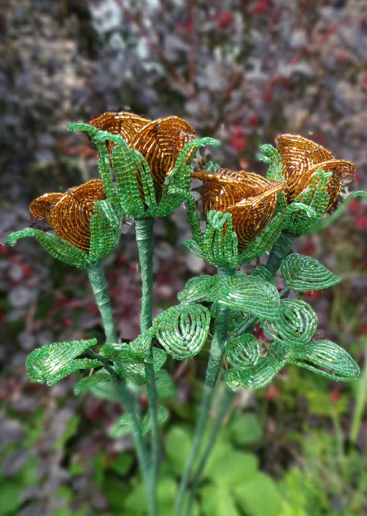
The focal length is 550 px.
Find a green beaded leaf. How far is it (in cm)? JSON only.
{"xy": [52, 246], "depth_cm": 27.9}
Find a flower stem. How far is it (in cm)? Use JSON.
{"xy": [115, 377], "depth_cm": 30.9}
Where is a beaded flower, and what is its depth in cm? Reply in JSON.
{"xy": [76, 224], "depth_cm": 28.0}
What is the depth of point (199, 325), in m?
0.27
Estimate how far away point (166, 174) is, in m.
0.27
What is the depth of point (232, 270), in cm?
27.6
